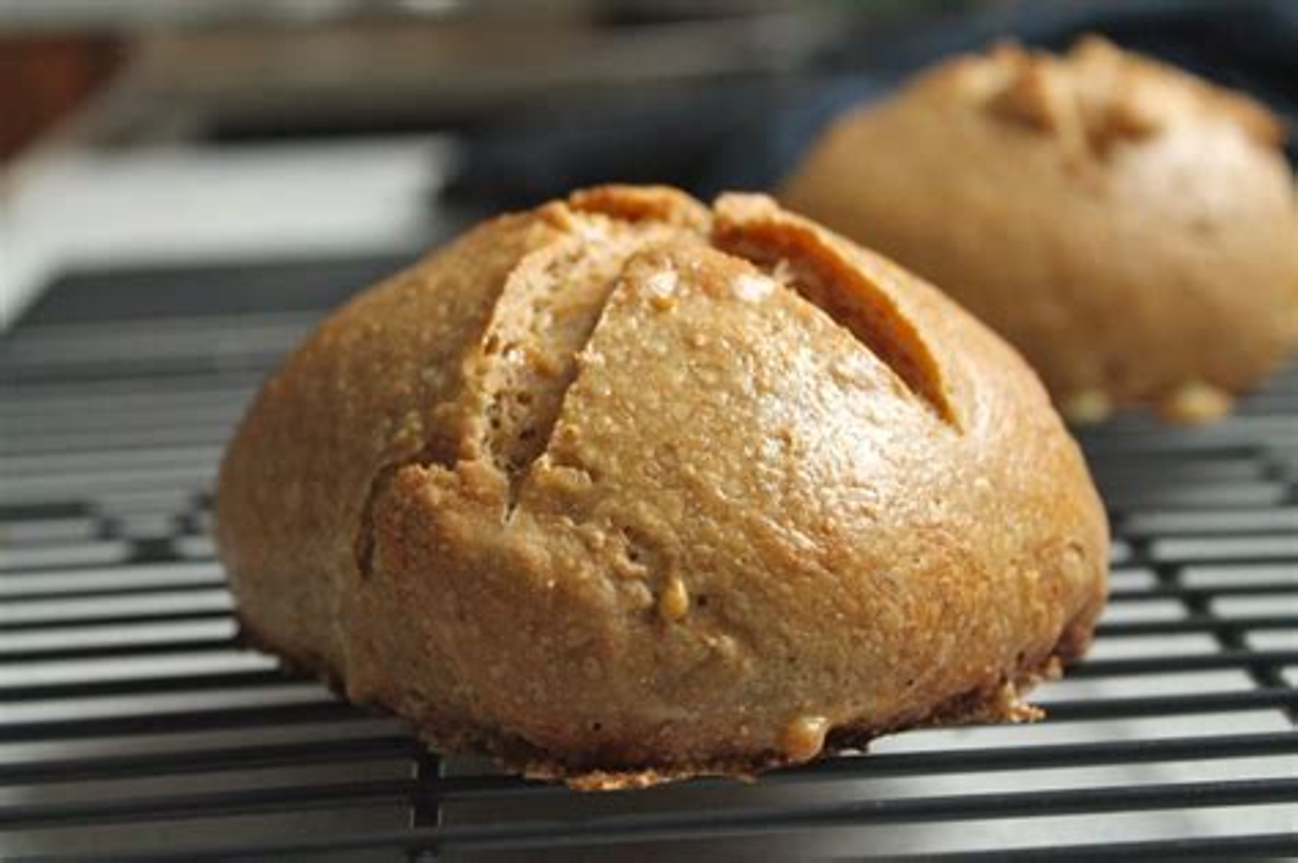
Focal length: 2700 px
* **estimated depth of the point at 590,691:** 0.355m
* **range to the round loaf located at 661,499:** 0.357m
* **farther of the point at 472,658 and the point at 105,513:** The point at 105,513
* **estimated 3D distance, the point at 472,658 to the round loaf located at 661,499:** 0.033m
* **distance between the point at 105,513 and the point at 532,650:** 0.172m
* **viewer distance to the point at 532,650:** 0.355m
